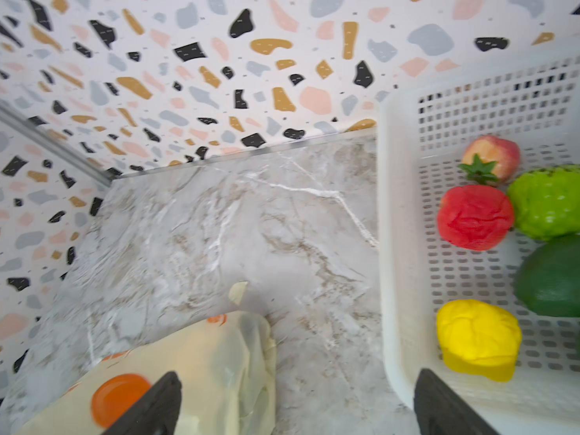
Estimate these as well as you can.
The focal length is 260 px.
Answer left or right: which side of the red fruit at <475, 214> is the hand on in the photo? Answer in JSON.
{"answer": "left"}
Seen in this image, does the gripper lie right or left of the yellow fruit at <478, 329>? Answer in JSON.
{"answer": "left"}
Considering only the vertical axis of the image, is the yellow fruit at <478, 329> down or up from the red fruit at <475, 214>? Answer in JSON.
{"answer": "down"}
